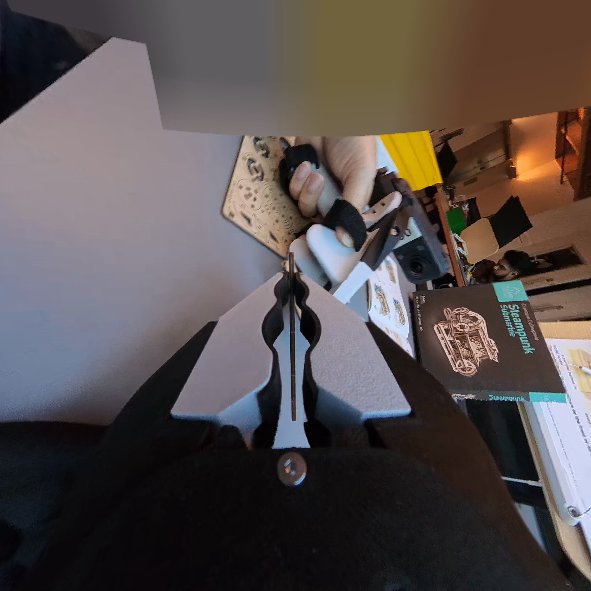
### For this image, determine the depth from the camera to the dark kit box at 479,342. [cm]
40.5cm.

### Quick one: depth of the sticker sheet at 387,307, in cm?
38.0cm.

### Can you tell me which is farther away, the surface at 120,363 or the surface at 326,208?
The surface at 326,208.

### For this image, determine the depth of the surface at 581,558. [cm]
29.8cm.

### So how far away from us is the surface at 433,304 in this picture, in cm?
47.1cm.

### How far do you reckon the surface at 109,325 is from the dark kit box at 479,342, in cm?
48.8cm.

